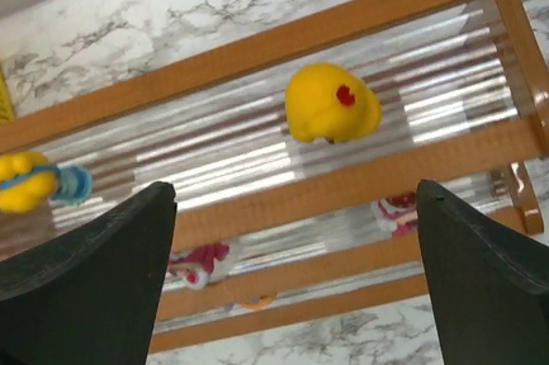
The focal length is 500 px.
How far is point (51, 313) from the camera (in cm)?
7.9
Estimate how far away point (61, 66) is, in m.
0.671
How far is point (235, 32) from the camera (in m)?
0.613
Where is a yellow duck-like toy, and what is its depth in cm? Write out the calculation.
Position in the image: (331, 105)
Edges: (333, 65), (333, 141)
Apparent span = 141 - 65 = 76 px
Physical span ≈ 3.2 cm
Distance = focal length * physical span / apparent span = 500 * 3.2 / 76 = 21.1 cm
